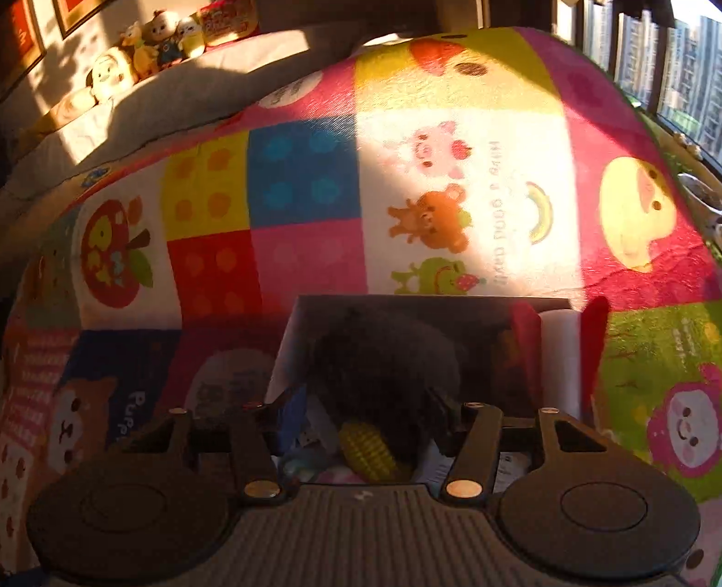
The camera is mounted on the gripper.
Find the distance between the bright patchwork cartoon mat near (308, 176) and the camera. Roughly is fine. About 0.28 m.
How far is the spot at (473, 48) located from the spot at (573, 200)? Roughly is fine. About 0.19 m.
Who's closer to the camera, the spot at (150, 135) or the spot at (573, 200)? The spot at (573, 200).
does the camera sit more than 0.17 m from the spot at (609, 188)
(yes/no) Yes.
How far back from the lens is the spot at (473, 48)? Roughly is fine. About 0.28 m.
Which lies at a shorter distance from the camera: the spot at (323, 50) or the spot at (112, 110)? The spot at (323, 50).
